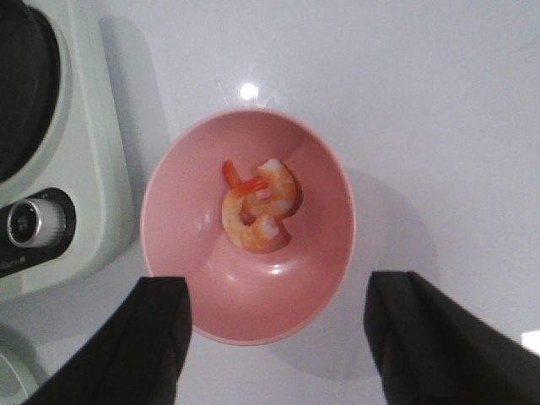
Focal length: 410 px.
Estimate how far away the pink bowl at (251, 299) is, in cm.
23.9
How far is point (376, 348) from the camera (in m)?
0.101
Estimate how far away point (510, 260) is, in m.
0.232
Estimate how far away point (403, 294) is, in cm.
9.8
